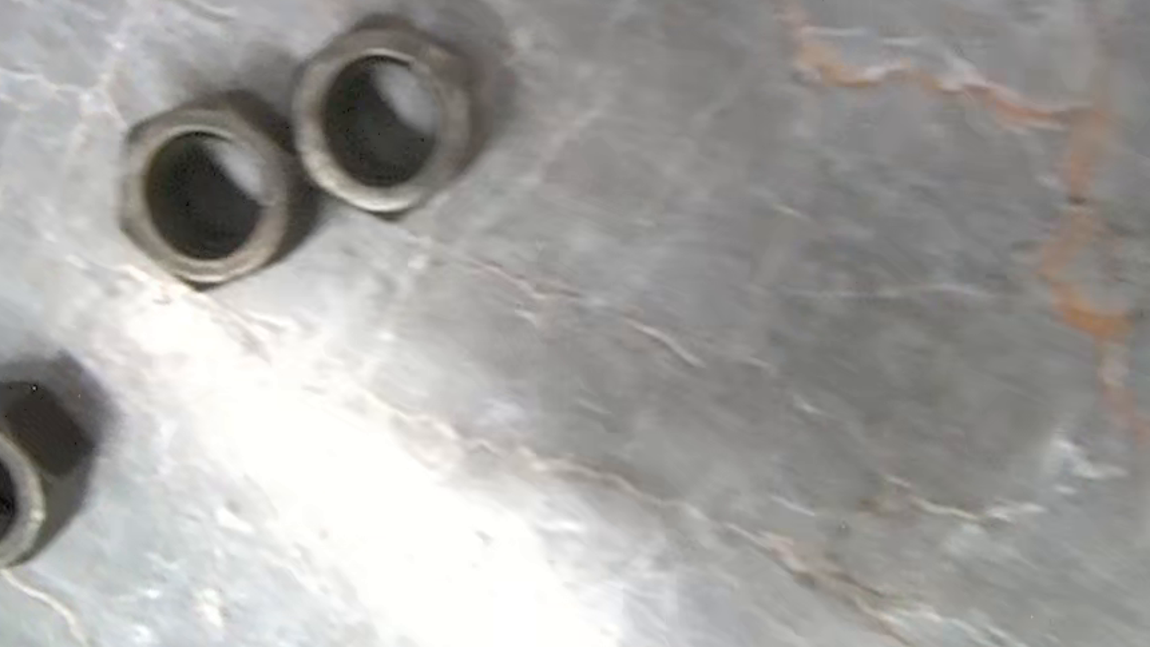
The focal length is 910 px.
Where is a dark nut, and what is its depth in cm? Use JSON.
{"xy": [380, 157], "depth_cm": 11.7}
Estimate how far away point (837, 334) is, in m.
0.12
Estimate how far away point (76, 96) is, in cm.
11.8
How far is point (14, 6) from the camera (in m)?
0.12
